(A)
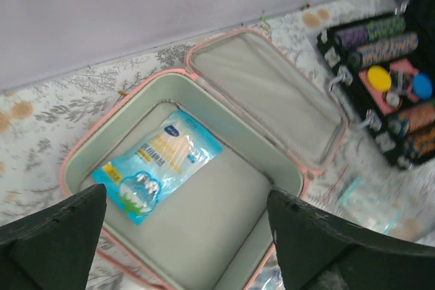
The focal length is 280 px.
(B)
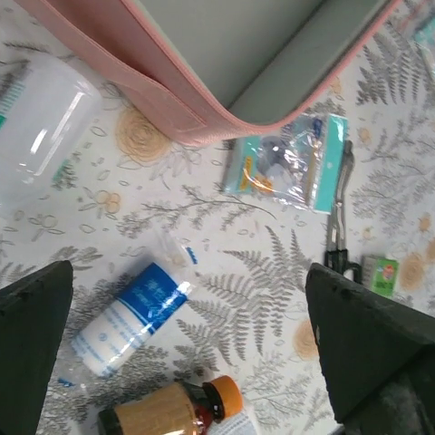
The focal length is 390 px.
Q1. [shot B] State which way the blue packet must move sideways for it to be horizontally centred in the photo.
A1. Left

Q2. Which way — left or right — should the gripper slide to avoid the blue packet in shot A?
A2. Right

